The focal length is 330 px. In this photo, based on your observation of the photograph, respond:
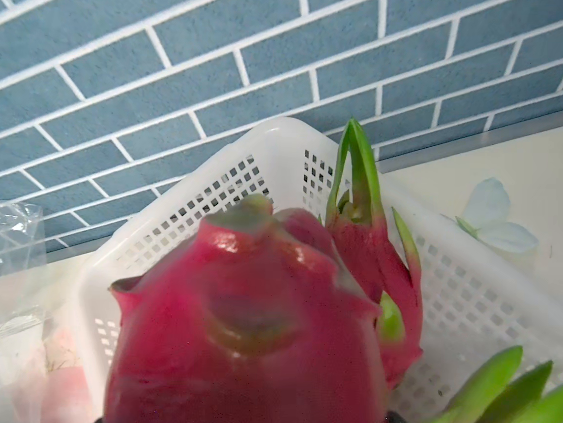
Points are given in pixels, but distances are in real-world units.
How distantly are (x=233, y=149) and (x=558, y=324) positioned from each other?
26.3 centimetres

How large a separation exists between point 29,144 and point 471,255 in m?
0.426

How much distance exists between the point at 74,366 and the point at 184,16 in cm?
37.0

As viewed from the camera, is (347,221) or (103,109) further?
(103,109)

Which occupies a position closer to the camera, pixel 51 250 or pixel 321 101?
pixel 321 101

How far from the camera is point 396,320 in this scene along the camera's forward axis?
21.7cm

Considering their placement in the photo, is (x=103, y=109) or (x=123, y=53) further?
(x=103, y=109)

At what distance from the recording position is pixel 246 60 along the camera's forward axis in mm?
314

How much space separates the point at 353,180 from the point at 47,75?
0.943 feet

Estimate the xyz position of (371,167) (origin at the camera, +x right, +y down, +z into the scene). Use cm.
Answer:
(6.2, -2.8, 25.1)

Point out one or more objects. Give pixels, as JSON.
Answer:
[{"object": "dragon fruit", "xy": [247, 341]}]

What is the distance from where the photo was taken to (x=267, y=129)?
0.324 metres

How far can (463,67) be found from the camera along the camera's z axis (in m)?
0.357

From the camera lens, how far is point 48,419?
1.064 feet

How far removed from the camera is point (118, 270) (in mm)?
306

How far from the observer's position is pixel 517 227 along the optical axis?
1.143 feet

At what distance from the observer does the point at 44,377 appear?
352 mm

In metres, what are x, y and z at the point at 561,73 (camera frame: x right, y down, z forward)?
(0.276, -0.127, 0.386)
